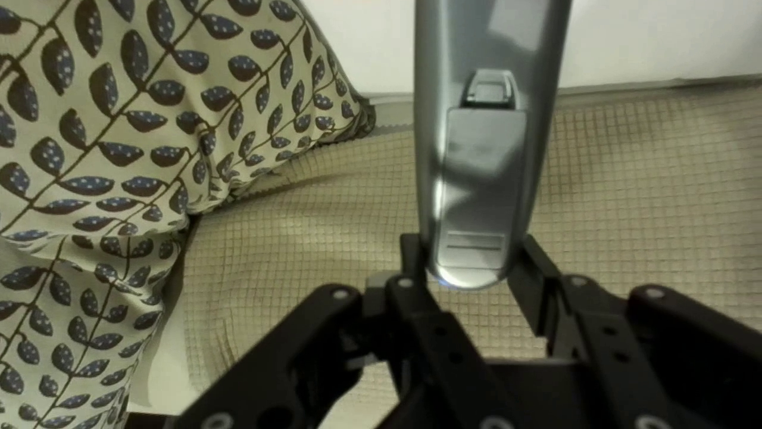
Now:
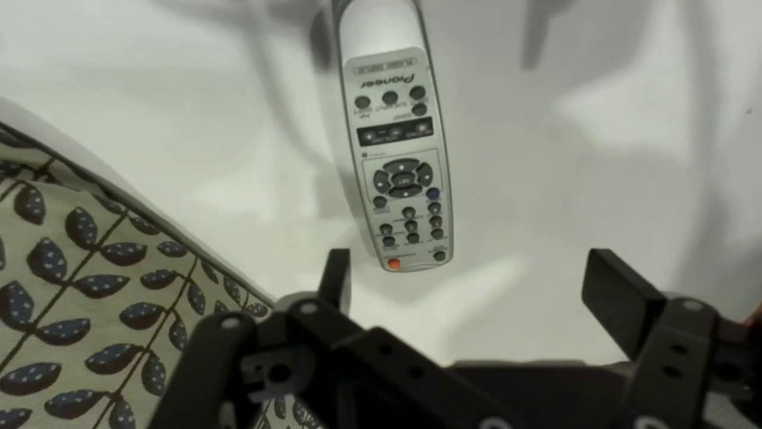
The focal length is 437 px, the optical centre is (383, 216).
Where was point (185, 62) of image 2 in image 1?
out of view
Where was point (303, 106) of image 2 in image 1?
out of view
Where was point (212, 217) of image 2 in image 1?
out of view
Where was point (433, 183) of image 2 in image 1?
out of view
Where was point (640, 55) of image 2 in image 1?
out of view
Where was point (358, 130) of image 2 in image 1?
out of view
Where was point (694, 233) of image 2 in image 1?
out of view
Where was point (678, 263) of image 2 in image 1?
out of view
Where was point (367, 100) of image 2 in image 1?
out of view
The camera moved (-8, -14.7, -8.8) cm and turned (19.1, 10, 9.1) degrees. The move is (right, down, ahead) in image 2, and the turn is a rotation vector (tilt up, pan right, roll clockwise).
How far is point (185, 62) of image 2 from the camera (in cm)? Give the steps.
Same point in image 1: out of view, so can't triangulate
Depth by eye ≈ 19.5 cm
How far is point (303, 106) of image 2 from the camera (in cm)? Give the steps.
Same point in image 1: out of view, so can't triangulate
Depth by eye ≈ 21.2 cm
